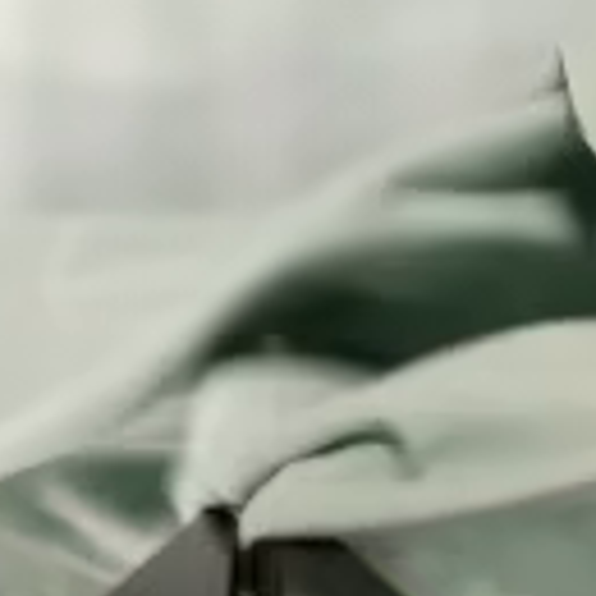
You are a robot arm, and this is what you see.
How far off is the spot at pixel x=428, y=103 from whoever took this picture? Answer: 15.3in
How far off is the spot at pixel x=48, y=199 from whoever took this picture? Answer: 19.6in
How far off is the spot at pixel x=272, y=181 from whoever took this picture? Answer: 16.8in
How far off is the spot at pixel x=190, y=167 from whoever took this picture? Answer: 17.8in
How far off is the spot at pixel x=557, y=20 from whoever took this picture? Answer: 14.2in
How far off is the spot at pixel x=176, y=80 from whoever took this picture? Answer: 17.9in
